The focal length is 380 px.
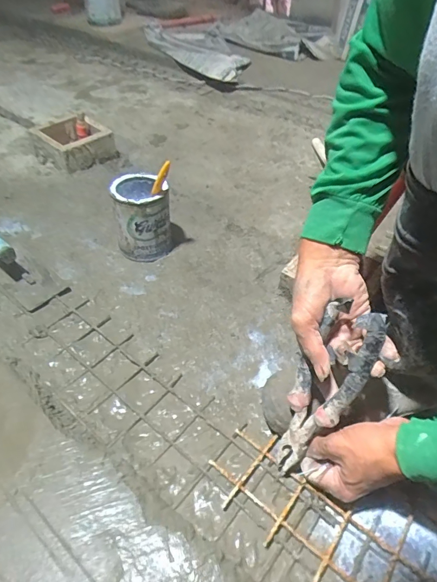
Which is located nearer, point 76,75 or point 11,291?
point 11,291

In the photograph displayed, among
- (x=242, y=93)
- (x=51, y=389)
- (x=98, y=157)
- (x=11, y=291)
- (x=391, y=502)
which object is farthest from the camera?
(x=242, y=93)

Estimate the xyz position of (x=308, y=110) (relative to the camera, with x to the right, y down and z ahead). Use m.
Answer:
(0.305, -0.613, 1.284)

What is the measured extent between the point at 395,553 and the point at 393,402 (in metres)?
0.155

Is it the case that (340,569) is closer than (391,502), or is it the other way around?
(340,569)

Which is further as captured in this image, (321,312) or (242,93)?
(242,93)

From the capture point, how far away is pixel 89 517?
38.6cm

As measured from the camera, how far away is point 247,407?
52.0cm

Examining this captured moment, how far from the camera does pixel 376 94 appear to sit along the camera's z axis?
0.356m

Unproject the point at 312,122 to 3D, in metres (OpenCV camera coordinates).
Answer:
(0.314, -0.563, 1.262)

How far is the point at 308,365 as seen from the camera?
1.359 feet

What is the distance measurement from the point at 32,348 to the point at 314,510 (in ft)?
1.436

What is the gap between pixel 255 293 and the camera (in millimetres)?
682

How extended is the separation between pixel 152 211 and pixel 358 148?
37.1 centimetres

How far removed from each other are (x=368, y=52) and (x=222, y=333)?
16.25 inches

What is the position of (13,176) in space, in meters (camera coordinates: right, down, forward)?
(-0.484, -0.270, 0.893)

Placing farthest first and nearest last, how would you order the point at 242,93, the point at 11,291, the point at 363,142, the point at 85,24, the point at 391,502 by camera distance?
the point at 85,24 → the point at 242,93 → the point at 11,291 → the point at 391,502 → the point at 363,142

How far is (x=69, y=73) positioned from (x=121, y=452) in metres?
1.456

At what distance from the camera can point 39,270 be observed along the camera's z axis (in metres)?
0.665

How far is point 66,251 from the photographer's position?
725mm

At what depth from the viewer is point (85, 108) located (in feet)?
4.014

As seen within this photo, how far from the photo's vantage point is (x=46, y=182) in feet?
2.906

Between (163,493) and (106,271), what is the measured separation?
16.04 inches
